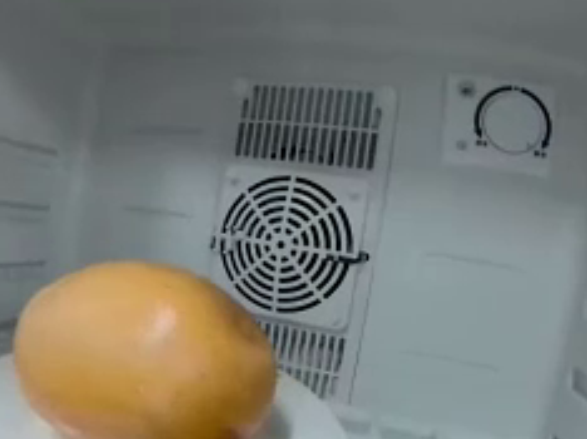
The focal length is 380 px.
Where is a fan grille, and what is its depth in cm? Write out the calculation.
Location: (287, 244)
Opposite edges: (287, 176), (287, 312)
Apparent size = 312 − 176 = 136 px
True size ≈ 7.9 cm
Depth = focal length × true size / apparent size = 380 × 7.9 / 136 = 22.1 cm
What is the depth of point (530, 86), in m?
0.185
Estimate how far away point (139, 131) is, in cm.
24.5
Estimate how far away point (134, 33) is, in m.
0.217
